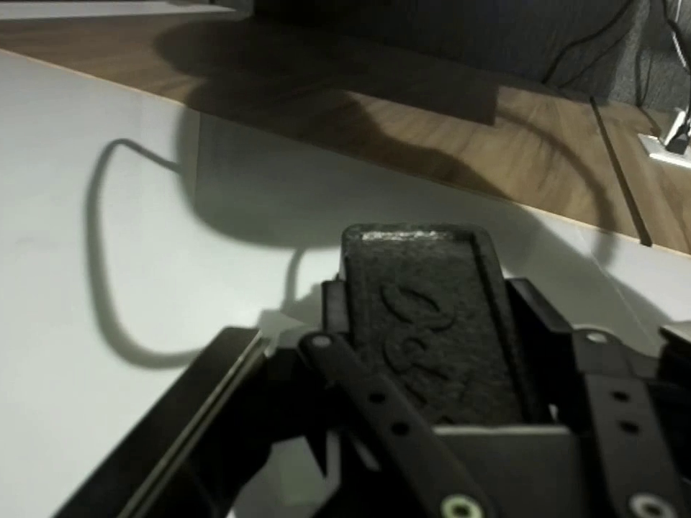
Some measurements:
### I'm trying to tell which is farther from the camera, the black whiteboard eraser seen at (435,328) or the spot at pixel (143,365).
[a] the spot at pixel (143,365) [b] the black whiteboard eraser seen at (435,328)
a

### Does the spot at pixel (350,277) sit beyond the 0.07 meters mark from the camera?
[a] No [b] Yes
b

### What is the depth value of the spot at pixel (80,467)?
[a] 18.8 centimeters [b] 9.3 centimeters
a

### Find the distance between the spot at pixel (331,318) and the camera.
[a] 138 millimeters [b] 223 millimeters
a

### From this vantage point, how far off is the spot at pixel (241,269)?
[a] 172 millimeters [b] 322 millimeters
b

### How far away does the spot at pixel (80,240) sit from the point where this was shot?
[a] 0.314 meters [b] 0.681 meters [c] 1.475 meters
a

